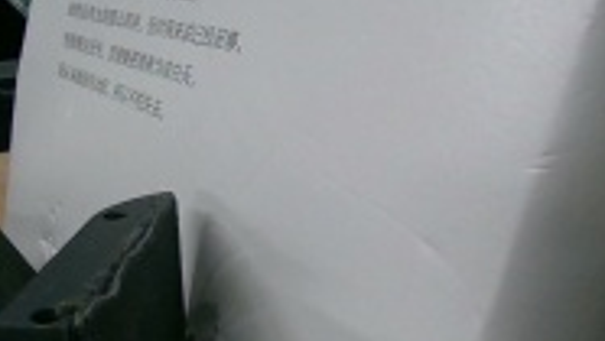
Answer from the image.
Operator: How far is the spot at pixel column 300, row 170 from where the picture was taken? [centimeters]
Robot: 8.2 centimeters
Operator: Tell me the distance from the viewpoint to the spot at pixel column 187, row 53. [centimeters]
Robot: 10.3 centimeters
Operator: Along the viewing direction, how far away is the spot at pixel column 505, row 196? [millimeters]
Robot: 62 millimeters
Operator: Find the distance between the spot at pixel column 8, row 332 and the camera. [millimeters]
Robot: 66 millimeters
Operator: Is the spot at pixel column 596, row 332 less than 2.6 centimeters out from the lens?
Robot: no
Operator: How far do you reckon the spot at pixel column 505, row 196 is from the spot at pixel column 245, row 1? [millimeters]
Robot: 47 millimeters
